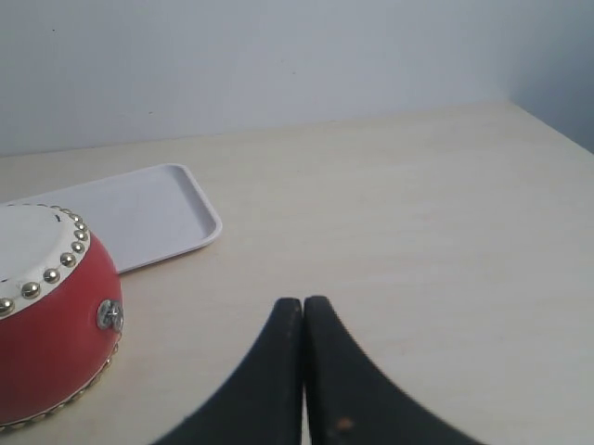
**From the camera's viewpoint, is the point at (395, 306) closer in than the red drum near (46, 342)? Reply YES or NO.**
NO

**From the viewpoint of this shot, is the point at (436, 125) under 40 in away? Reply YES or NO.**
YES

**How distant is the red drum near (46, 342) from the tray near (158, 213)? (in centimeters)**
24.2 cm

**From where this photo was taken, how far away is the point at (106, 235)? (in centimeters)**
47.3 cm

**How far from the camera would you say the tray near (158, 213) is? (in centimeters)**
50.2 cm

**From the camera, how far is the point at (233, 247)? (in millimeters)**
447 mm

